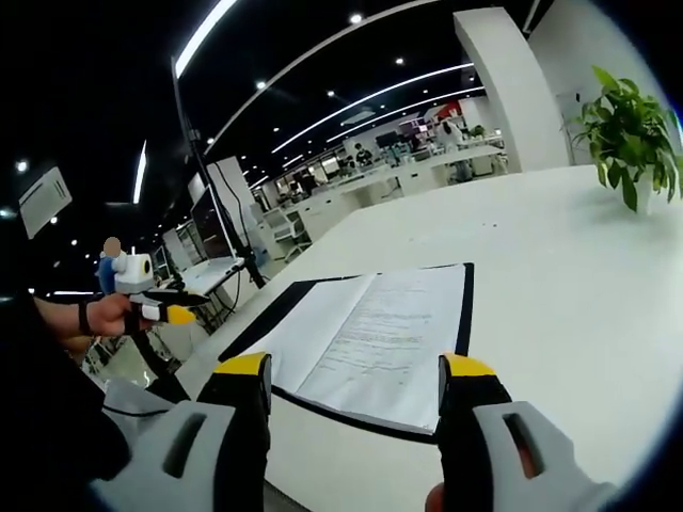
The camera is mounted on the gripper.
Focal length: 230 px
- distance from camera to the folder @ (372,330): 0.326 m
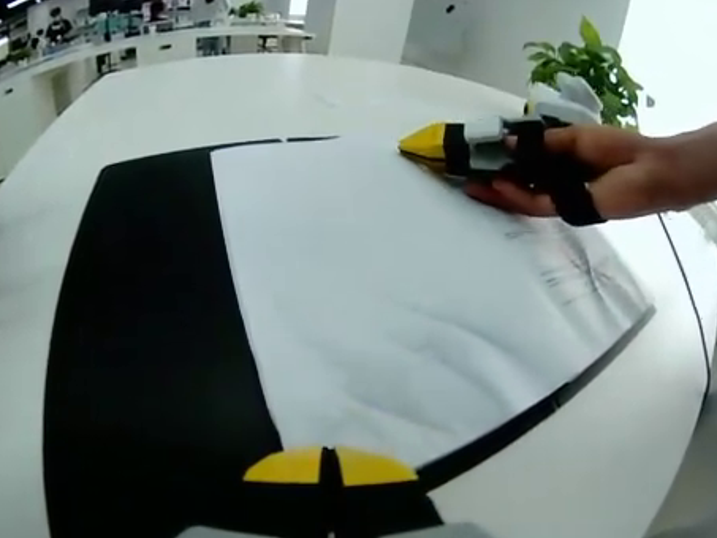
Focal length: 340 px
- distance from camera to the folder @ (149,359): 0.127 m
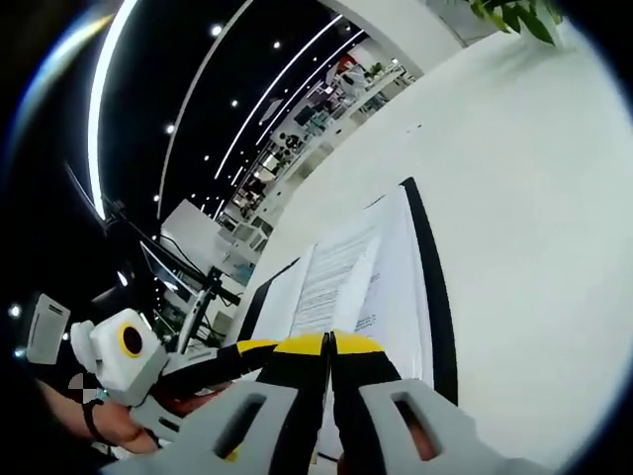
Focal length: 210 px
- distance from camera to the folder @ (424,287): 0.150 m
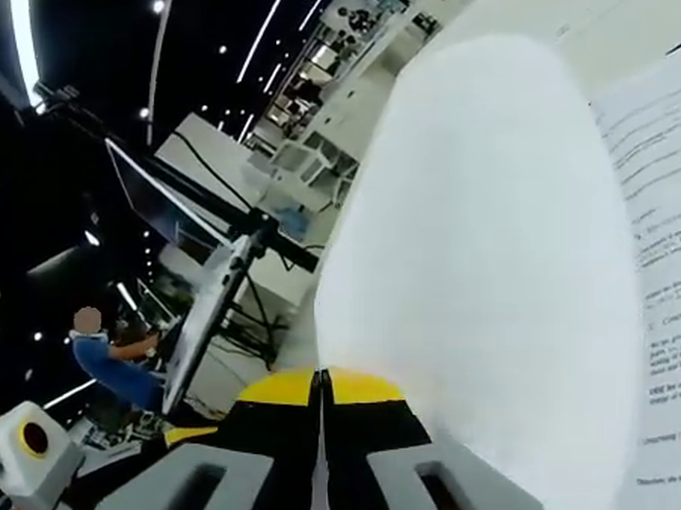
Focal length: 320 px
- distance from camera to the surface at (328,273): 0.476 m
